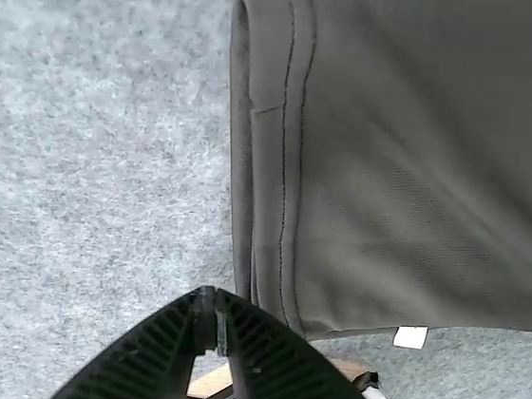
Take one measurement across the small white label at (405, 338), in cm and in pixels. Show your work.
Real size ≈ 1.8 cm
Edges: (393, 338), (426, 338)
Apparent size = 426 - 393 = 33 px
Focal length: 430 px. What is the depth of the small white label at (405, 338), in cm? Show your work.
Depth = focal length × real size / apparent size = 430 × 1.8 / 33 = 23.5 cm
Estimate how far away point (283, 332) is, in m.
0.107
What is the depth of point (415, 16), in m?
0.138
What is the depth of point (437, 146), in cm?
16.6
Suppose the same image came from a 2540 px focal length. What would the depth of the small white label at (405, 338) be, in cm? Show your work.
Depth = focal length × real size / apparent size = 2540 × 1.8 / 33 = 138.5 cm
